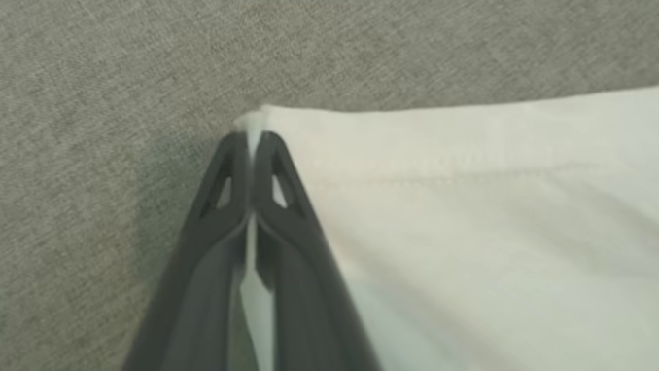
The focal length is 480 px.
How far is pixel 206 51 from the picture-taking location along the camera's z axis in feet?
0.41

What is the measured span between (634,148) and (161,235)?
12.8 centimetres

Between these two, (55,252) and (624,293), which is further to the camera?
(624,293)

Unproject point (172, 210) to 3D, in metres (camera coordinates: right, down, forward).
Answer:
(-0.039, 0.007, 0.116)

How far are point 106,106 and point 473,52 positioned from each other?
0.343ft

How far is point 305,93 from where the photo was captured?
0.423ft

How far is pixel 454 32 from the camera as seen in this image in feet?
0.47

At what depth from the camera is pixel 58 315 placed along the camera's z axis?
0.348 feet

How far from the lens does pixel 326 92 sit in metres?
0.13

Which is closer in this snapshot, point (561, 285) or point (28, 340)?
point (28, 340)

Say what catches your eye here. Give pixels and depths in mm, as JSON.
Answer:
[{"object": "white sleeve", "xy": [518, 225], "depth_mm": 133}]

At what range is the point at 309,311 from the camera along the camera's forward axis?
7.2 centimetres

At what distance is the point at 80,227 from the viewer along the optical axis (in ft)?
0.36

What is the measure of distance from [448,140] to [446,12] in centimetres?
4.0

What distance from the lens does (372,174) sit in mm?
129

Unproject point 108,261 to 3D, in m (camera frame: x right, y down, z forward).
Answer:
(-0.053, 0.019, 0.110)

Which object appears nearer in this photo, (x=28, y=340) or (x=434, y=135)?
(x=28, y=340)

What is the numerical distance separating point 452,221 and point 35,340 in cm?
10.6
